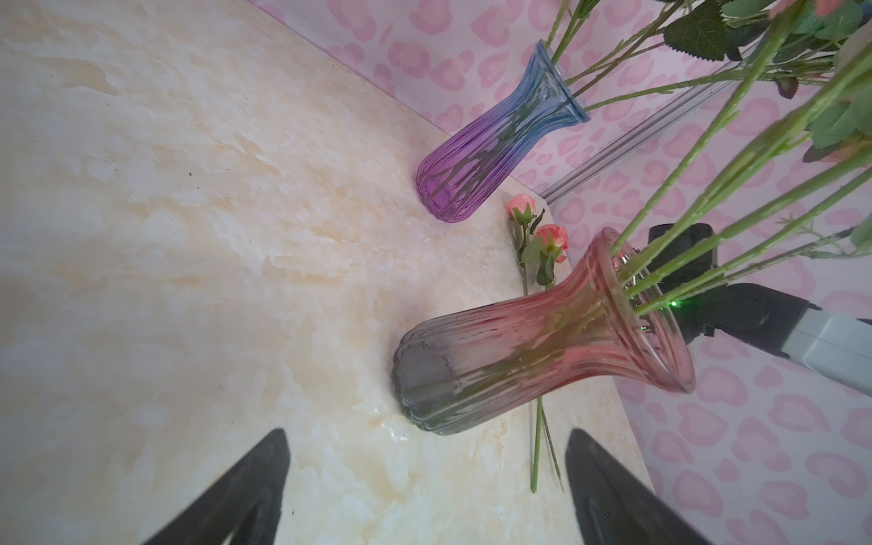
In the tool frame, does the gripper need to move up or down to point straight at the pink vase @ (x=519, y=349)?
down
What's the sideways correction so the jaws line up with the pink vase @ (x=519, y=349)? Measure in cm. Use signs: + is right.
7.1
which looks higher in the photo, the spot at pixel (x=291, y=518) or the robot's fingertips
the robot's fingertips
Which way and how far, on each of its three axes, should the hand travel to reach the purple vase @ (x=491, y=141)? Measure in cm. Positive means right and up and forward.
9.0, 5.2, 35.7
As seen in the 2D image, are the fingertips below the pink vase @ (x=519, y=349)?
yes
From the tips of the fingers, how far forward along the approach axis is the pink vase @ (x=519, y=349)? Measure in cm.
11.2
